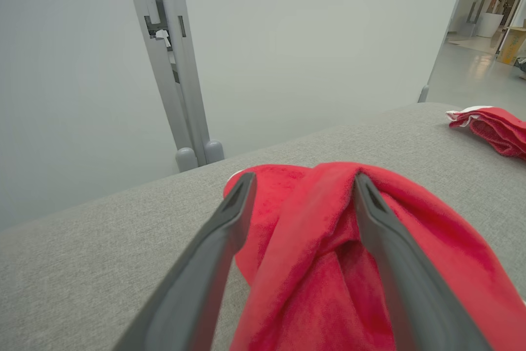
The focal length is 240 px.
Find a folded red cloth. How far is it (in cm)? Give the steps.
Position in the image: (521, 137)
Endpoints: (513, 157), (525, 121)
Apparent size = sqrt((525 - 513)**2 + (157 - 121)**2) = 38 px
True size ~ 5.1 cm
Depth = focal length * true size / apparent size = 240 * 5.1 / 38 = 32.2 cm
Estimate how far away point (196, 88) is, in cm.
48.3
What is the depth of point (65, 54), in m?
0.342
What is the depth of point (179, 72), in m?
0.450
